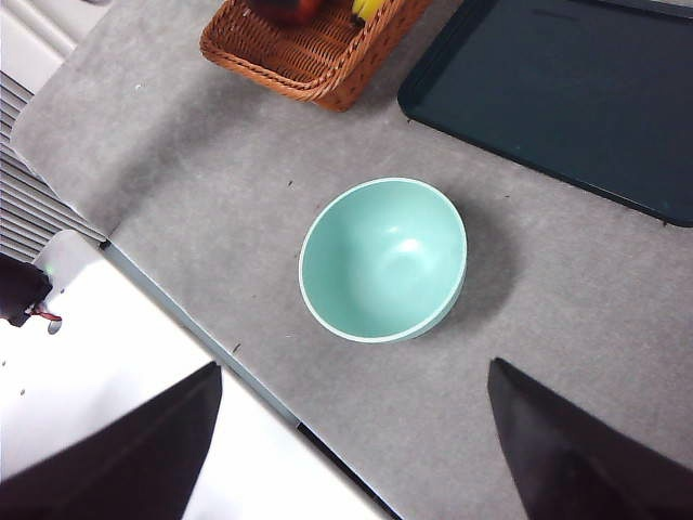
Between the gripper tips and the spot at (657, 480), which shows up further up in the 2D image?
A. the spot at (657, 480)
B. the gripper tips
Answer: B. the gripper tips
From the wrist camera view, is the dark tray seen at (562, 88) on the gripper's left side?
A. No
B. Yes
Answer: A. No
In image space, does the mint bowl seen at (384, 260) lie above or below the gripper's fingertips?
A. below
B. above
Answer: B. above
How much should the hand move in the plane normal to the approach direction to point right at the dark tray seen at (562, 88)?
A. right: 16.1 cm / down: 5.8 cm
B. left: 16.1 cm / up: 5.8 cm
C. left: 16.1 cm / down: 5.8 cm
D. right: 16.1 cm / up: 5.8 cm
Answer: D. right: 16.1 cm / up: 5.8 cm
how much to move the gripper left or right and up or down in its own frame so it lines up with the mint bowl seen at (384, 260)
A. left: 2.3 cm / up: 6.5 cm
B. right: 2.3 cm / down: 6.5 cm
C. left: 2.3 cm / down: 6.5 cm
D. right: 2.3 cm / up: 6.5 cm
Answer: B. right: 2.3 cm / down: 6.5 cm
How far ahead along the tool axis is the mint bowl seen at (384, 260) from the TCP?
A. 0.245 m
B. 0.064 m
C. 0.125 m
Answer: A. 0.245 m
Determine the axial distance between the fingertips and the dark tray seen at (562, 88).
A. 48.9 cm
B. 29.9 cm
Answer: B. 29.9 cm
